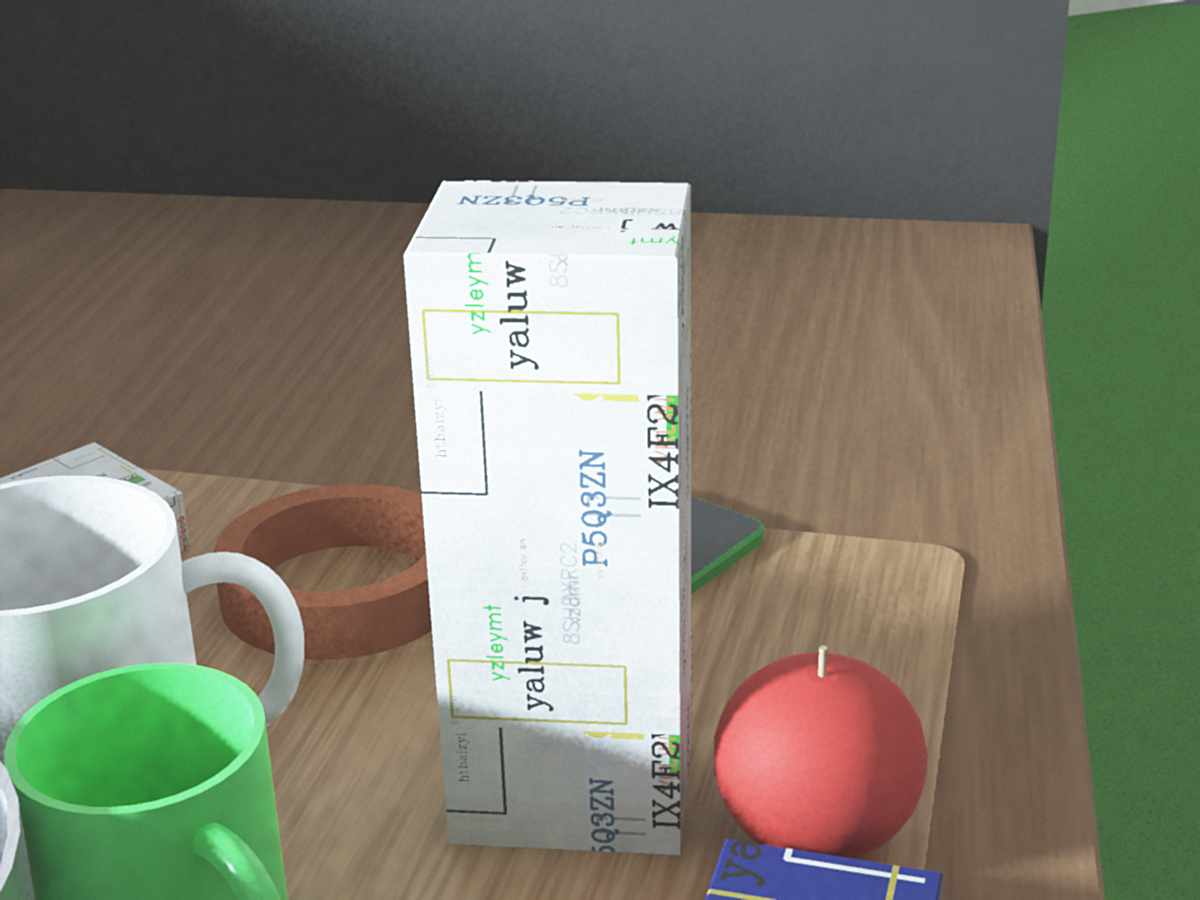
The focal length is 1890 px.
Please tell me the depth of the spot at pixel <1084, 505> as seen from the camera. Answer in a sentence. The z-distance from the camera to the spot at pixel <1084, 505> is 98.3 in.
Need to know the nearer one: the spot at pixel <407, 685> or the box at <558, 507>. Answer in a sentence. Between the spot at pixel <407, 685> and the box at <558, 507>, the one that comes first in depth is the box at <558, 507>.
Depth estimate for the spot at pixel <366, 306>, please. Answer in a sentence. Measured from the camera, the spot at pixel <366, 306> is 41.4 in away.
